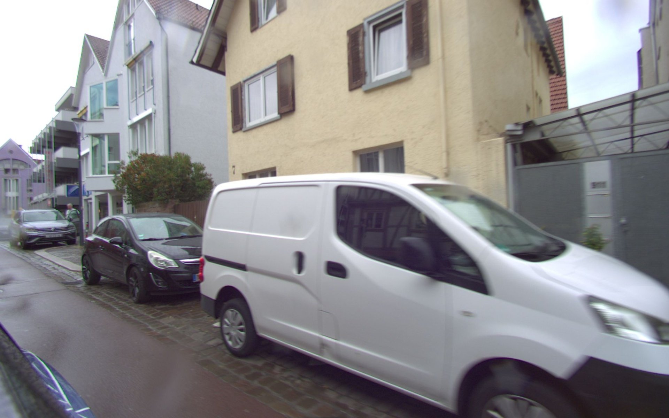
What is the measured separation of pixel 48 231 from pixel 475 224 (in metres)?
17.7

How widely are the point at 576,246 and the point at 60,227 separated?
59.6 feet

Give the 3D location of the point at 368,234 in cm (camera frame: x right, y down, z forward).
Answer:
(35, 23, 309)

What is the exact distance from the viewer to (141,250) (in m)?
5.55

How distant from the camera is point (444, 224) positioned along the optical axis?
7.21 feet

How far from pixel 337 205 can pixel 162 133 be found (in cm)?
1846

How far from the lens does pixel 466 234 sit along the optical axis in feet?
6.77

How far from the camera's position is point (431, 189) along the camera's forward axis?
2269 mm

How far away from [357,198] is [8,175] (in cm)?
7427

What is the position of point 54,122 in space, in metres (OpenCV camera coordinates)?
(-28.01, -8.47, 35.47)

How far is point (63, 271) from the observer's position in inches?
351

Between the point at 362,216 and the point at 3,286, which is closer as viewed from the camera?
the point at 362,216

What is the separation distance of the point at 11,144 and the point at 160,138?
56654 millimetres

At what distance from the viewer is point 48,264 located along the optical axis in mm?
10065

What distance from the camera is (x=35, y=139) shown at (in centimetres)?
4286

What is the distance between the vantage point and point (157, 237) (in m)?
7.41

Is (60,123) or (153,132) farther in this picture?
(60,123)

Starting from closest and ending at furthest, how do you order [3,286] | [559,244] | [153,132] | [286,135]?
[559,244] < [3,286] < [286,135] < [153,132]

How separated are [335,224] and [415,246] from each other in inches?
52.7

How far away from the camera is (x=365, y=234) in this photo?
3.04 metres

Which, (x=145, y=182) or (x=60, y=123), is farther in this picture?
(x=60, y=123)

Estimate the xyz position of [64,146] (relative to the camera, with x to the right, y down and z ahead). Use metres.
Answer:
(-31.01, -6.98, 40.68)

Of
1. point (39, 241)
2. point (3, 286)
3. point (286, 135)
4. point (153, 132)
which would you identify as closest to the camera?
point (3, 286)
